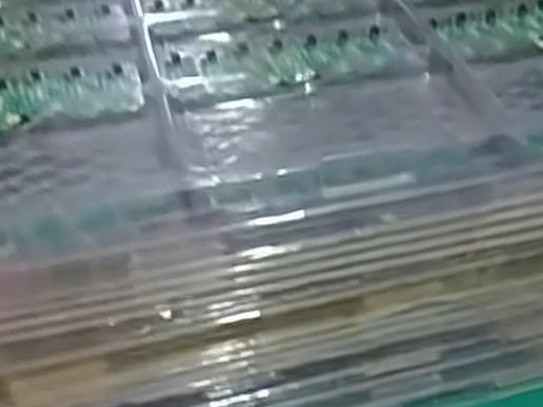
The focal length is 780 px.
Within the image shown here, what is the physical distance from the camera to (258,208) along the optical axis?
407mm

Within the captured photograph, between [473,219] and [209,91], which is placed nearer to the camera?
[473,219]

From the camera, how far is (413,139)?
41.8cm

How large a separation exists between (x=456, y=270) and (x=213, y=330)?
14.7 cm

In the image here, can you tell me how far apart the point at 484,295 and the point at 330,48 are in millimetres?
190

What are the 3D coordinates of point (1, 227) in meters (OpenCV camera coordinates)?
(-0.135, 0.013, 0.413)

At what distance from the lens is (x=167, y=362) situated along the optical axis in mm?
444

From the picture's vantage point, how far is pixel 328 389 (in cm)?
49.0

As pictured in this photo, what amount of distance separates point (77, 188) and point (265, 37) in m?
0.194

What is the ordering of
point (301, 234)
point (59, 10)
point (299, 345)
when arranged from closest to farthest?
1. point (301, 234)
2. point (299, 345)
3. point (59, 10)

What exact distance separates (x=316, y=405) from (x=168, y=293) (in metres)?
0.139

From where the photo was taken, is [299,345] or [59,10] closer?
[299,345]

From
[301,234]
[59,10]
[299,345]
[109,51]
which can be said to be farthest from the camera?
[59,10]

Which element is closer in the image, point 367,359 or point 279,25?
point 367,359

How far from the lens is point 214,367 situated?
45.7 centimetres

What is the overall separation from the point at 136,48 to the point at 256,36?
81mm

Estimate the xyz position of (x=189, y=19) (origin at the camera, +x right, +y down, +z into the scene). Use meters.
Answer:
(-0.054, -0.124, 0.566)

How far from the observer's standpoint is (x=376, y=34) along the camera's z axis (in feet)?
1.816

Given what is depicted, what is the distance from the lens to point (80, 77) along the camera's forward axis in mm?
532

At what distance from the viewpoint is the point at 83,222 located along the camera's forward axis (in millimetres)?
405

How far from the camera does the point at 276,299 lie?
17.26 inches

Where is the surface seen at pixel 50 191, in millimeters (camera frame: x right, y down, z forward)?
(-115, -5, 430)

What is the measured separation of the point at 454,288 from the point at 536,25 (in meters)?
0.199
